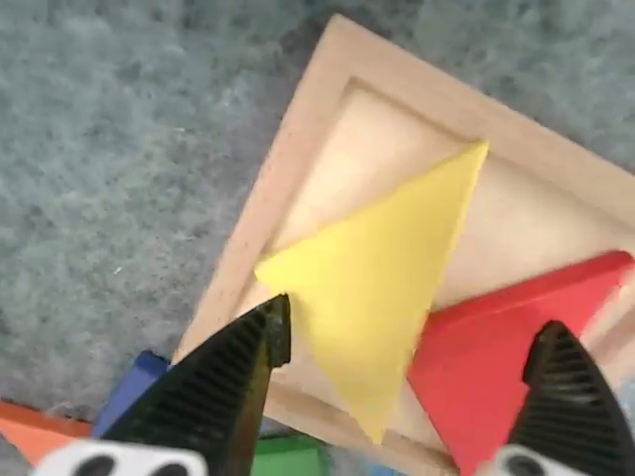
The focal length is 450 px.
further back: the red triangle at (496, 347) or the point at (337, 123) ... the red triangle at (496, 347)
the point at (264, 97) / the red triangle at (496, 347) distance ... 10.3 cm
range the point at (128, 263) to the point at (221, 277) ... 3.2 cm
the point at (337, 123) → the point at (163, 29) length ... 4.8 cm
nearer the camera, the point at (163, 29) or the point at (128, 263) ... the point at (163, 29)
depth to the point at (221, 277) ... 13.5 cm
